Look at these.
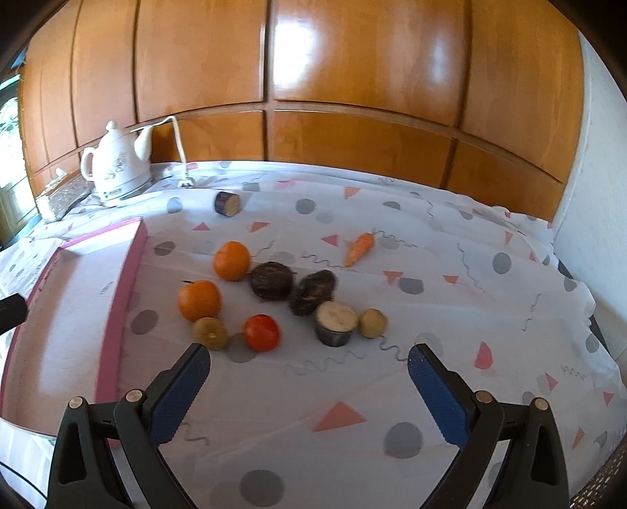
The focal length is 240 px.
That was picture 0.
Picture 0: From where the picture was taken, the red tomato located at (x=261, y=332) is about 0.177 meters away.
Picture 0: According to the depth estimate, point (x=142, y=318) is 0.192 meters from the camera.
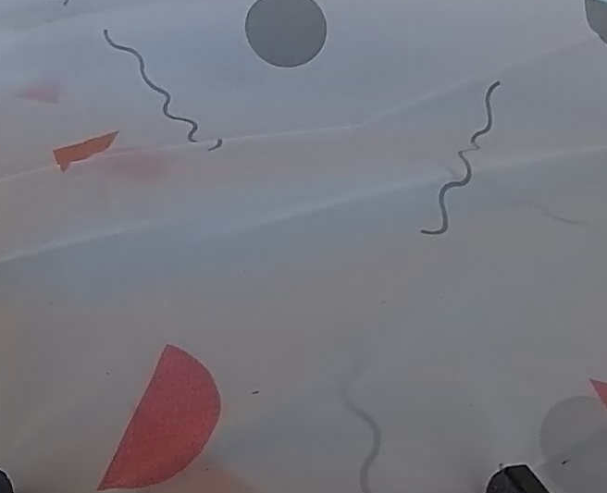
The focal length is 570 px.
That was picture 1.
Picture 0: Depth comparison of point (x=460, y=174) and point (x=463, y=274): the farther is point (x=460, y=174).
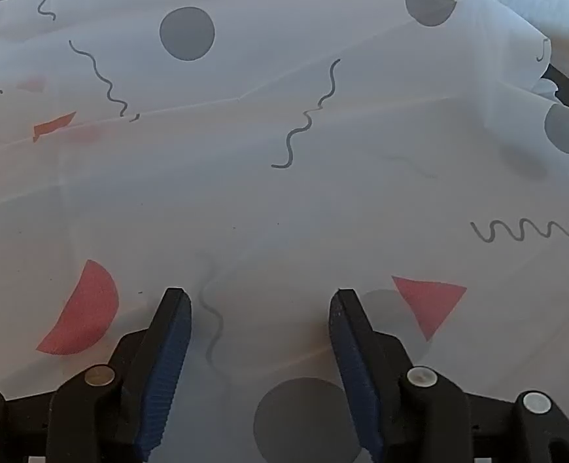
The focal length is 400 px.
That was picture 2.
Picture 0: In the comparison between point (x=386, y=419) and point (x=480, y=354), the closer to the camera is point (x=386, y=419).
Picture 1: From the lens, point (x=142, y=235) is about 0.158 meters away.
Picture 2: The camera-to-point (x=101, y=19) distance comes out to 0.196 meters.
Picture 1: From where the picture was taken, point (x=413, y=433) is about 0.120 meters away.
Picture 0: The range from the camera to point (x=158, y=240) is 0.288 meters.
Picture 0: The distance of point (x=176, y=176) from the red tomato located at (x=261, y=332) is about 0.494 meters.
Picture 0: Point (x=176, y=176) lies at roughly 0.480 meters from the camera.
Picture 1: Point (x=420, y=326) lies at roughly 0.142 meters from the camera.
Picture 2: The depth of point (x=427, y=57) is 0.197 meters.
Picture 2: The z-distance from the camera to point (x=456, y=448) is 0.060 meters.
